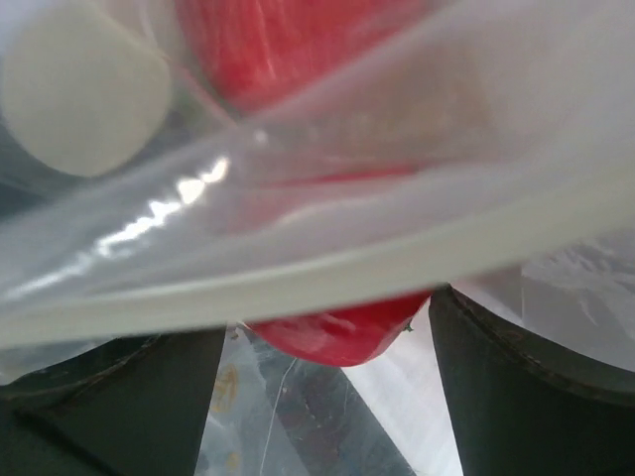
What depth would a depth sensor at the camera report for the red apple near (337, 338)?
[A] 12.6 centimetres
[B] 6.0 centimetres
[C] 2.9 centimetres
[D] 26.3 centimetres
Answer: [A] 12.6 centimetres
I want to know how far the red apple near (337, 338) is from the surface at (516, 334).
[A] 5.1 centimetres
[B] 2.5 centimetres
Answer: [A] 5.1 centimetres
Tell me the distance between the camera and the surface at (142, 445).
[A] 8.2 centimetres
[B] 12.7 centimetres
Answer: [A] 8.2 centimetres
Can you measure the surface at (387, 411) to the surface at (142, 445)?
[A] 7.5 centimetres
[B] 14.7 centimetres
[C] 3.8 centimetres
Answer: [B] 14.7 centimetres
